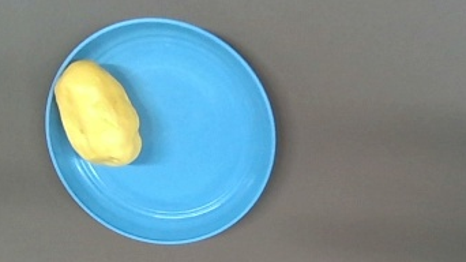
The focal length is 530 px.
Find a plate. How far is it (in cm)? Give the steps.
Pixel: (200, 172)
Edges: (47, 131), (274, 131)
Apparent size = 274 - 47 = 227 px
Actual size ~ 19.6 cm
Distance from the camera = focal length * actual size / apparent size = 530 * 19.6 / 227 = 45.8 cm
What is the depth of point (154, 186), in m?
0.49
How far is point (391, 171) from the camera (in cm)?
47.8
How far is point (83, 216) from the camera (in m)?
0.51
